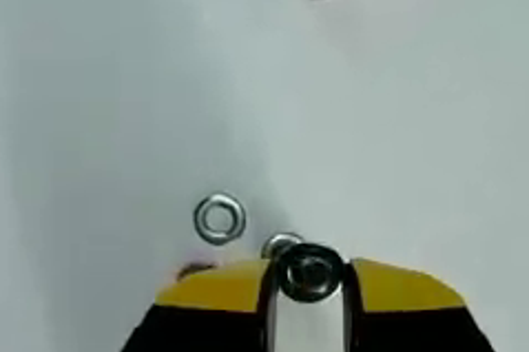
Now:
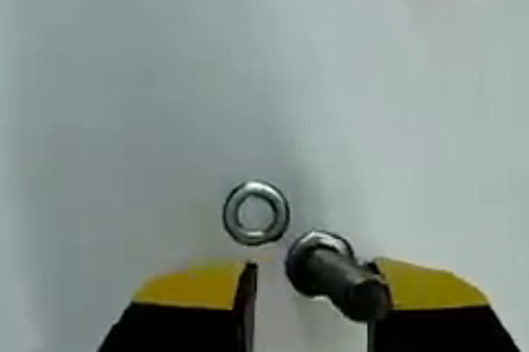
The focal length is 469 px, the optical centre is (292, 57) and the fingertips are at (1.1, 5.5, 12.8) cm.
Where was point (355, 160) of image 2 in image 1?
[294, 172]
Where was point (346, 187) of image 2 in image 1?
[292, 196]
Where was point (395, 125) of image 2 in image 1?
[324, 140]
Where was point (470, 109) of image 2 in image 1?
[386, 121]
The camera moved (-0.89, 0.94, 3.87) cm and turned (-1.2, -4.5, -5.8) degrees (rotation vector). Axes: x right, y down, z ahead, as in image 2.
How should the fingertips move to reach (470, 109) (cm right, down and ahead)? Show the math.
Match in image 1: (386, 121)
Lens distortion: too large to triangulate
Depth by eye ≈ 14.8 cm
Right of the camera ≈ 6.0 cm
Down from the camera ≈ 1.7 cm
Offset = (right, down, depth) - fingertips = (6.0, 1.7, 14.8) - (1.1, 5.5, 12.8) = (4.9, -3.8, 2.0) cm
Is that point where the fingertips would close? no
